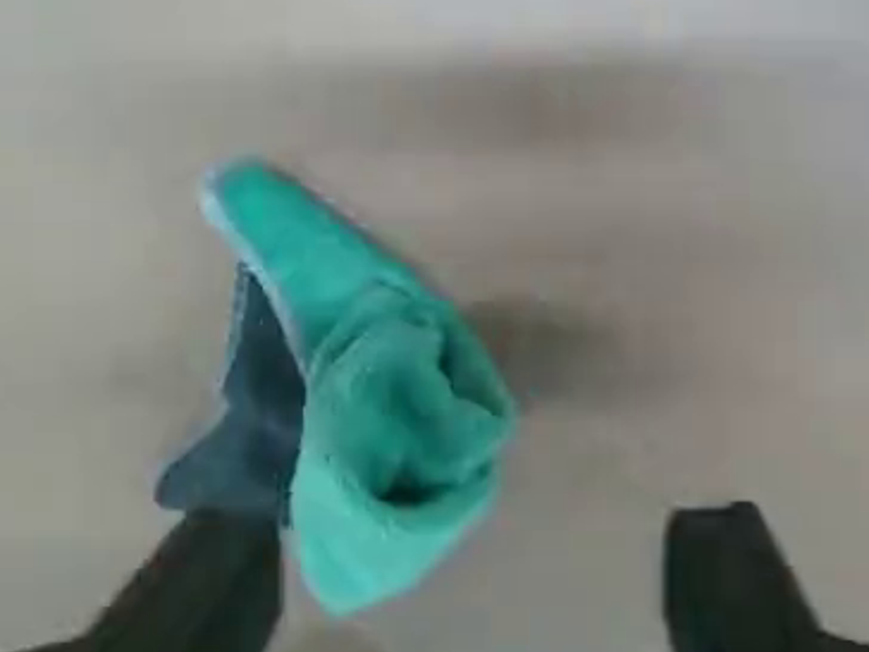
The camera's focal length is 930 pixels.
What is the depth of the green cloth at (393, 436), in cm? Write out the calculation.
Real size ≈ 12.1 cm
Edge pixels: (333, 211), (429, 568)
Size in the image = √((429 - 333)² + (568 - 211)²) = 370 px
Distance = focal length × real size / size in the image = 930 × 12.1 / 370 = 30.4 cm
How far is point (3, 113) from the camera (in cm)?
30.4
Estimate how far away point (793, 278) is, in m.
0.307
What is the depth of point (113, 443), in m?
0.335
